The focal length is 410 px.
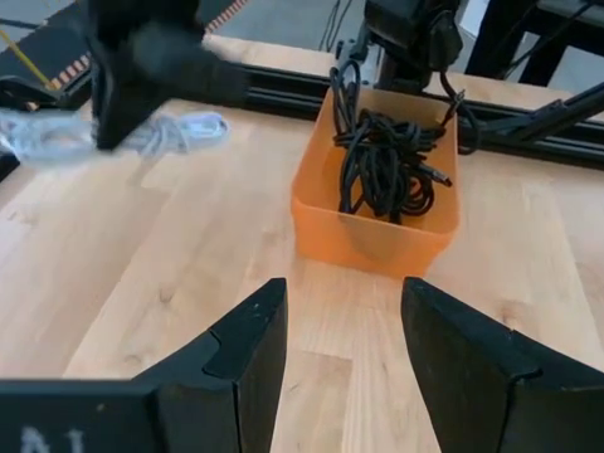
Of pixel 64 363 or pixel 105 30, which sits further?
pixel 64 363

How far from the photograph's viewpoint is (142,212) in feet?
1.213

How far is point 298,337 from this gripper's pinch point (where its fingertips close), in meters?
0.197

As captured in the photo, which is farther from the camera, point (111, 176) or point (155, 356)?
point (111, 176)

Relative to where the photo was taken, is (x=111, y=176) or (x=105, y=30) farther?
(x=111, y=176)

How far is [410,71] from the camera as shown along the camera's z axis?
16.55 inches

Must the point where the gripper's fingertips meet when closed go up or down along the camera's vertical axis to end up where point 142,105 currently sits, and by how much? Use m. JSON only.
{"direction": "up", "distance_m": 0.101}

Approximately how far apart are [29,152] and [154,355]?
6.48 inches

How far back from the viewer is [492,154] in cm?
45.7

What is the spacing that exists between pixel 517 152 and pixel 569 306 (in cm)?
19.5

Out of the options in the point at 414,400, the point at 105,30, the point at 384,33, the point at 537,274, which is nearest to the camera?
the point at 105,30

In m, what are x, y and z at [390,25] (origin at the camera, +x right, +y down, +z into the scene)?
(0.083, -0.189, 0.382)

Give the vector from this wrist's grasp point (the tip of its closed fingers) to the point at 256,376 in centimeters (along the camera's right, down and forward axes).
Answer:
(-1.9, 0.6, -4.0)

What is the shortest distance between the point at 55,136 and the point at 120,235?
97 mm

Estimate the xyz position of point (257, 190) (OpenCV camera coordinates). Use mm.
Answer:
(-43, -35, 396)

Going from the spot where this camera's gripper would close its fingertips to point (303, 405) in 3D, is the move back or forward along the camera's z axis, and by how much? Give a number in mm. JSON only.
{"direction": "forward", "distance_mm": 155}

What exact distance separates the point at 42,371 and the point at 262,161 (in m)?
0.262

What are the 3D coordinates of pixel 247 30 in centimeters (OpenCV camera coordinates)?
(-32.9, -117.3, 244.3)

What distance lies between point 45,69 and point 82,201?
7.016ft

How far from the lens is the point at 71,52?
2184mm

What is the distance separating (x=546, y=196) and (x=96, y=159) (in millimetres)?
461

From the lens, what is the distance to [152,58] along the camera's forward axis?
21.0 cm

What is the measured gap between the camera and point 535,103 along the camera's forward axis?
0.528 meters

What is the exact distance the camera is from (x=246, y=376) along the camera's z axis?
0.204 ft

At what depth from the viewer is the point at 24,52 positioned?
2176mm

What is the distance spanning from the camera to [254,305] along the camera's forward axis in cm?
8.7

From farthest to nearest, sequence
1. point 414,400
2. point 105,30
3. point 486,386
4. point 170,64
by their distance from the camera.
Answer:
point 414,400
point 105,30
point 170,64
point 486,386
